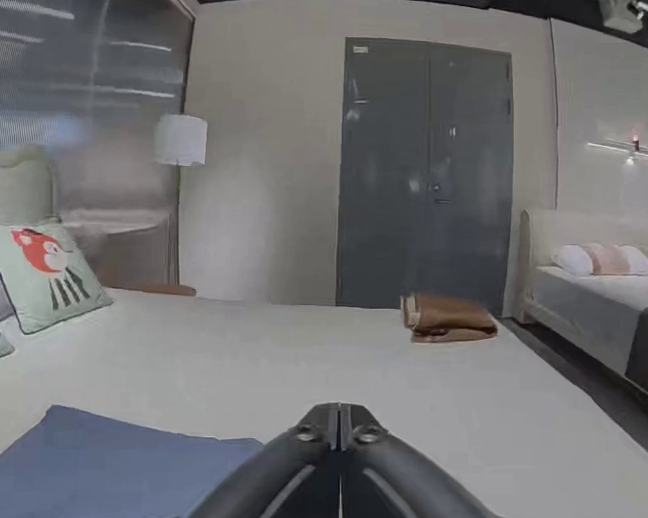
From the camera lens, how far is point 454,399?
0.682 meters

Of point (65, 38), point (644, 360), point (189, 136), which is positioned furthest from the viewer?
point (189, 136)

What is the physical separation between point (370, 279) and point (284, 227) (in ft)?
2.668

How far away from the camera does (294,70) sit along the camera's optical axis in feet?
9.069

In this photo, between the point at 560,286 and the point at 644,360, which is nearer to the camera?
the point at 644,360

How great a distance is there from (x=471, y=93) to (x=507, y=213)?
1.050 metres

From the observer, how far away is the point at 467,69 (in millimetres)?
2642

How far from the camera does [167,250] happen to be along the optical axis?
110.03 inches

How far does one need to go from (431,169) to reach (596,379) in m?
1.956

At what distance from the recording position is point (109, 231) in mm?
2065

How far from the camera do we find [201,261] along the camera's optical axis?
9.879ft

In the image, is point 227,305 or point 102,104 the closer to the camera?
point 227,305

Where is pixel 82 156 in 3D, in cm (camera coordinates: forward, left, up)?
(172.7, 136.3, 56.0)

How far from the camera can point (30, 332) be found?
34.06 inches

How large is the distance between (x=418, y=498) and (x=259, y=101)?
3114 mm

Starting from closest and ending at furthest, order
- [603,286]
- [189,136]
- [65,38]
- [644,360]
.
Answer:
[644,360] → [65,38] → [603,286] → [189,136]

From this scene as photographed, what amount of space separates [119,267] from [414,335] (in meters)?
1.974

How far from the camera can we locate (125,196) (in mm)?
2213

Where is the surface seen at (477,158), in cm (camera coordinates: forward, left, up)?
(274.5, -124.7, 82.3)

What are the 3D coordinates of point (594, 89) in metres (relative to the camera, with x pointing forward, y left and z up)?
(2.514, -2.463, 1.559)

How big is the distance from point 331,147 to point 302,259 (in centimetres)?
93.3

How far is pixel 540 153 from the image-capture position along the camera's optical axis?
268.2cm
